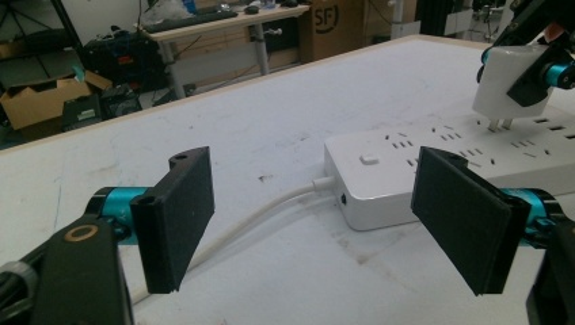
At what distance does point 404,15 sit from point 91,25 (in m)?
2.566

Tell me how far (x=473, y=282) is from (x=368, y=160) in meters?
0.148

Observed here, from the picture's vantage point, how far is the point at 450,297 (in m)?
0.162

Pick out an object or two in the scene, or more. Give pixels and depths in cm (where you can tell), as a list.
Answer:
- charger [506, 84]: 21.3 cm
- cord [271, 205]

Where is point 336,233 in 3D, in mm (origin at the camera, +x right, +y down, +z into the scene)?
(35, 50, 208)

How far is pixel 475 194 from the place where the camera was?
0.253 ft

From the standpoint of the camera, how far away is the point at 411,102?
1.214 feet

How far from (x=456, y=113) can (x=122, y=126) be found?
1.392 ft

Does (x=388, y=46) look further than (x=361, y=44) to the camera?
No

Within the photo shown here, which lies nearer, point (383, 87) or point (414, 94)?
point (414, 94)

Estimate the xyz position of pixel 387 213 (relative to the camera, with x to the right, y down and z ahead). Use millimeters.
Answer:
(67, 34, 198)

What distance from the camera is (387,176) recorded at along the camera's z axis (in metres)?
0.207

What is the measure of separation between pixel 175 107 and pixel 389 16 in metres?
2.717

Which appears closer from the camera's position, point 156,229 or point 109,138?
point 156,229

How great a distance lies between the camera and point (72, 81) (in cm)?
201.7

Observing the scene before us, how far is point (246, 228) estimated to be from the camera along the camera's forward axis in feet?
0.725

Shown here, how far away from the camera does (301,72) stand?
1.679 feet

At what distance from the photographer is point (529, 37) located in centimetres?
23.6
